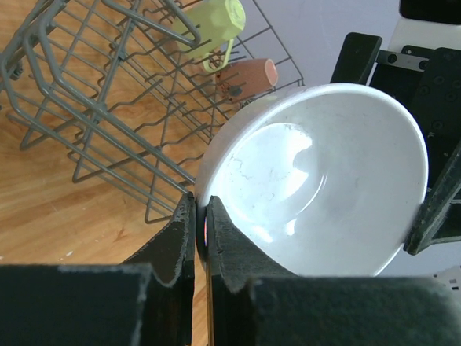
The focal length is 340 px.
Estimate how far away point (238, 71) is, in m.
0.65
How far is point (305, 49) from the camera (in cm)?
82.3
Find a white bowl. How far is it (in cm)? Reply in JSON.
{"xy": [322, 181], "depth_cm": 17.8}
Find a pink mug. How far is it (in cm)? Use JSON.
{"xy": [251, 75], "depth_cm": 63.5}
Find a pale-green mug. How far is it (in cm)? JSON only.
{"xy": [211, 20], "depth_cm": 55.9}
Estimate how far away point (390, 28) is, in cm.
73.1
